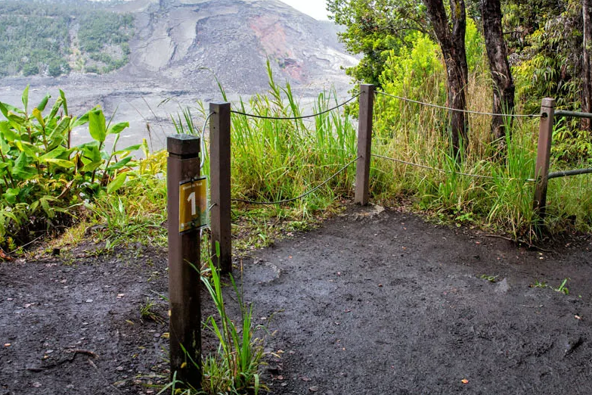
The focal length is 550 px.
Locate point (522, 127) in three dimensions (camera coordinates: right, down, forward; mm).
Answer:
(2075, -636, 4813)

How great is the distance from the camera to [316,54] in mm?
8937

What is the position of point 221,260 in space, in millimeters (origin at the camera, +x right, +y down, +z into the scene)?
(-418, 360, 3361)

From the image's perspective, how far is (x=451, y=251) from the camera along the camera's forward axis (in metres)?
3.87

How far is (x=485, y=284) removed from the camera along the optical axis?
3.36m

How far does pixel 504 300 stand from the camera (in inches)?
124

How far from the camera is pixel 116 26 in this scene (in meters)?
7.89

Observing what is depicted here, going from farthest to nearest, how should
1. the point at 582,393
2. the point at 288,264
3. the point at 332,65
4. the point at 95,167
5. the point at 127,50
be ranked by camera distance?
the point at 332,65 → the point at 127,50 → the point at 95,167 → the point at 288,264 → the point at 582,393

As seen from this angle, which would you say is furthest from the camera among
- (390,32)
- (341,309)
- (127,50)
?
(127,50)

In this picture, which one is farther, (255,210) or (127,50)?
(127,50)

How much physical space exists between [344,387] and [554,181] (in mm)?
3081

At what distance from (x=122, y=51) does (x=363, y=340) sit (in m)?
6.33

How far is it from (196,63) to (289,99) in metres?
3.06

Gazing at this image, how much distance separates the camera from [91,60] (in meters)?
7.20

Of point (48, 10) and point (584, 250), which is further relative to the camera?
point (48, 10)

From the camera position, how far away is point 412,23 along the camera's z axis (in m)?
6.08

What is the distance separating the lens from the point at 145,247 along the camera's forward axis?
373 cm

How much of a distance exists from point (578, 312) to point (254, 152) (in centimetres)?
269

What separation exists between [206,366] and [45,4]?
6.69m

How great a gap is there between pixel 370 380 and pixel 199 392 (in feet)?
2.45

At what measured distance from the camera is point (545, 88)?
319 inches

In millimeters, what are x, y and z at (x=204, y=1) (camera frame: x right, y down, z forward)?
(-1591, -3442, 9725)

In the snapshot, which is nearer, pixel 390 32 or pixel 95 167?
pixel 95 167
